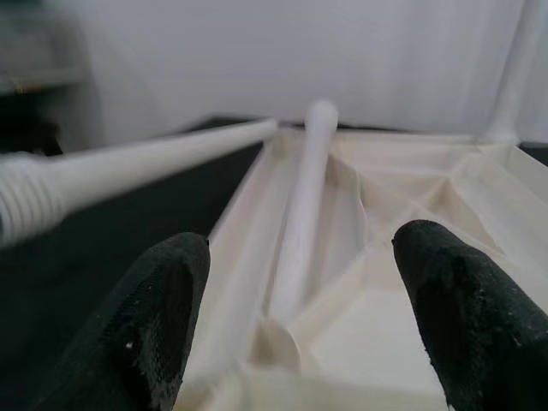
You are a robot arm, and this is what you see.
Where along the depth axis is the point at (216, 92), counting from the camera? No need to be exact.
=> 820 millimetres or so.
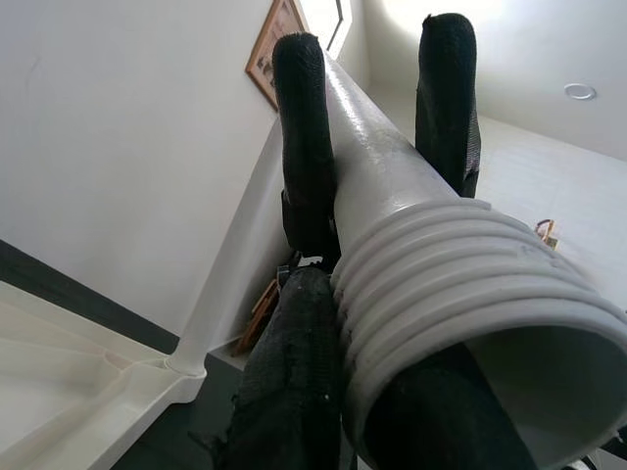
Where along the depth axis is the point at (602, 426), counting from the camera? No need to be exact.
=> 66 millimetres or so.
